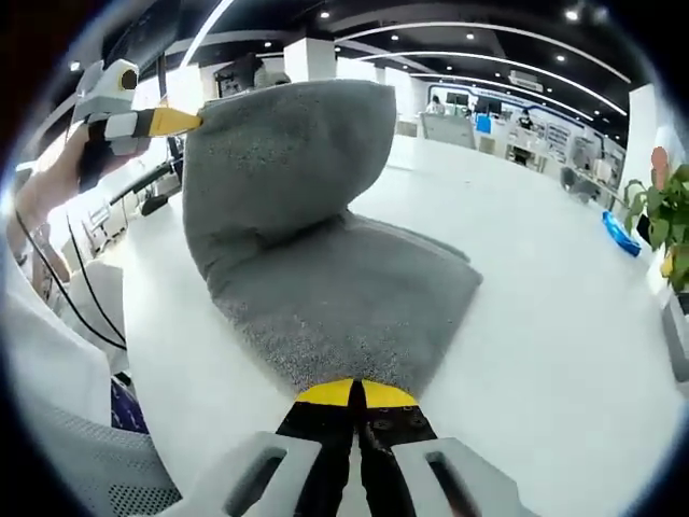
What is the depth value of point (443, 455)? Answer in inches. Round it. 2 inches
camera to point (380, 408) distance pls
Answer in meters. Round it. 0.08 meters
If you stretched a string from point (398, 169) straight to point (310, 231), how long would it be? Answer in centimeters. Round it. 33 centimeters
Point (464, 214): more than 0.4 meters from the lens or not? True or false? false
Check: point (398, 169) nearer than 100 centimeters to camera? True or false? true
